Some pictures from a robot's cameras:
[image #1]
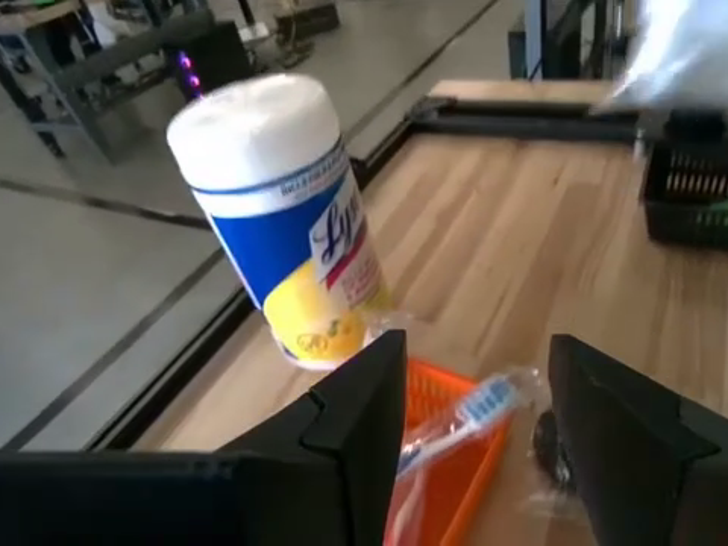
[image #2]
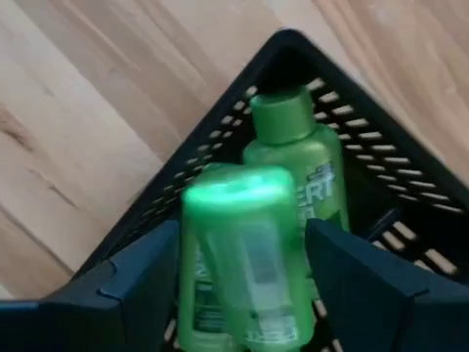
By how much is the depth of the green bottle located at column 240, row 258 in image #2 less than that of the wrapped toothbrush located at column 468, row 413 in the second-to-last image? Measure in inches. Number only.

7.0

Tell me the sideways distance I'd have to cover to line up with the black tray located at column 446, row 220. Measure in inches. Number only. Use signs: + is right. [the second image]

3.1

